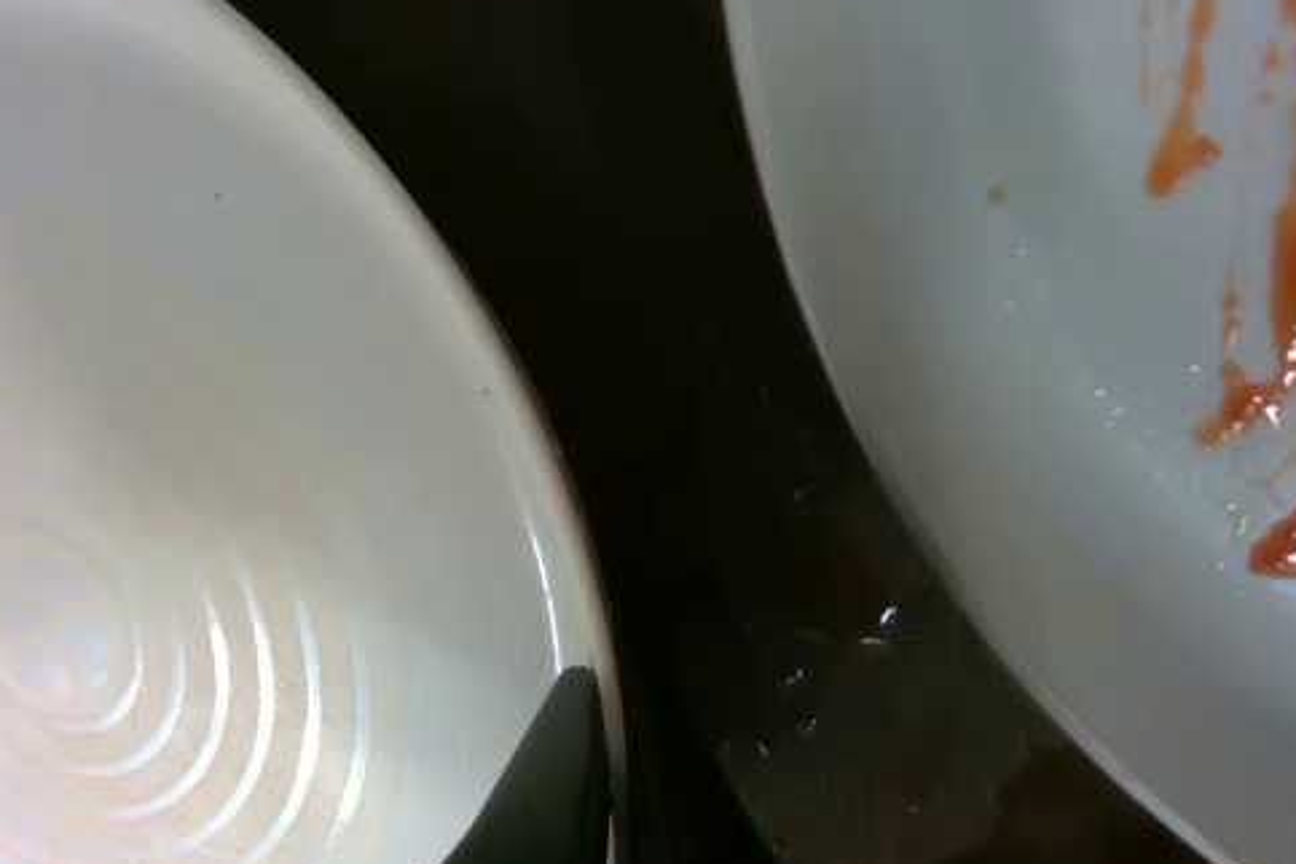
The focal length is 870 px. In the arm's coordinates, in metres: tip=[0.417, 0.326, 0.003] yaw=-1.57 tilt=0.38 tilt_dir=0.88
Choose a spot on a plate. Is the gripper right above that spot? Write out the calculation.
Plate: at (207, 637)
Spot straight below the gripper: (627, 687)
Offset right in the picture ≈ -0.059 m
Offset up in the picture ≈ -0.003 m
Picture right, in the arm's axes = (cos(yaw), sin(yaw)) = (cos(-1.57), sin(-1.57)) = (0.001, -1.000)
Picture up, in the arm's axes = (-sin(yaw), cos(yaw)) = (1.000, 0.001)
Move = offset right * picture right + offset up * picture up = -0.059 * (0.001, -1.000) + (-0.003) * (1.000, 0.001) = (-0.003, 0.059) m
Goal = tip + move = (0.417, 0.326) + (-0.003, 0.059) = (0.414, 0.385) m
Distance to move = sqrt((-0.003)^2 + 0.059^2) = 0.059 m
Lined up (within 0.02 m)? 0.059 >= 0.02, so no
